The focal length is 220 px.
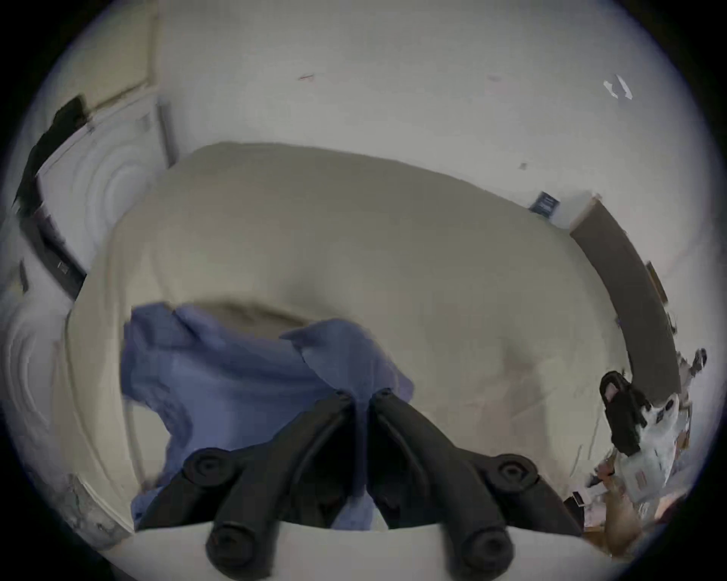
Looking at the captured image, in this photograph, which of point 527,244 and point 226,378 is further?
point 527,244

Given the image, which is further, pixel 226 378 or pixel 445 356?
pixel 445 356

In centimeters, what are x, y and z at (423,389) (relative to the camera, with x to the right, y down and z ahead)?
(9.0, 14.9, 29.6)

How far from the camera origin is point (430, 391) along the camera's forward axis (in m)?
0.295

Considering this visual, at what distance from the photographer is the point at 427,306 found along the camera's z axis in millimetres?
384

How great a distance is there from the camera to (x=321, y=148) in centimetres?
70.7

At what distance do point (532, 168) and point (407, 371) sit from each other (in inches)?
43.77

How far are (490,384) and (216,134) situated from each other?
3.864 ft

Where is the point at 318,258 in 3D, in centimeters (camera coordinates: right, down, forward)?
(-8.6, -6.1, 39.4)

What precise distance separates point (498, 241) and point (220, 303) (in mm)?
739

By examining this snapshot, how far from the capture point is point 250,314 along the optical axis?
12.03 inches

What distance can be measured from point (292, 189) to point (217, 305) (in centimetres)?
36.8

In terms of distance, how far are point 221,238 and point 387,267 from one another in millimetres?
350

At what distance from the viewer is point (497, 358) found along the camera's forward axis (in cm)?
35.1

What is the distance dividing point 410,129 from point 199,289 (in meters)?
0.836

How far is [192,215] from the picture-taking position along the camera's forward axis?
395 millimetres

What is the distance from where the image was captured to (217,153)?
60.3 centimetres

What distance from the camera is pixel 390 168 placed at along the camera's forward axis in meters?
0.717

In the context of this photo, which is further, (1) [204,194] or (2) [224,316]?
(1) [204,194]

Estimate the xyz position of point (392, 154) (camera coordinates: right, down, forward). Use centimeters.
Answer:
(11.3, -54.2, 73.8)

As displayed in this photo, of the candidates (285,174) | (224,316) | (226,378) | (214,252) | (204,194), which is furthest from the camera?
(285,174)

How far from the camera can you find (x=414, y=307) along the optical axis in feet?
1.240

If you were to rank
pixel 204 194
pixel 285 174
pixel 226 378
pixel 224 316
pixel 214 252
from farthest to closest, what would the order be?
pixel 285 174 → pixel 204 194 → pixel 214 252 → pixel 224 316 → pixel 226 378
